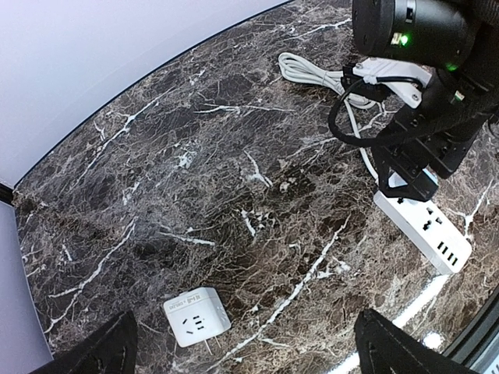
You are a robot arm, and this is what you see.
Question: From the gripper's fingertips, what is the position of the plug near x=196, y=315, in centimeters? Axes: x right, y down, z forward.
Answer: (-5.3, 8.5, 17.4)

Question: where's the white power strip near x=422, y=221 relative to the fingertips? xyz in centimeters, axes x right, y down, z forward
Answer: (22.5, -1.1, 19.3)

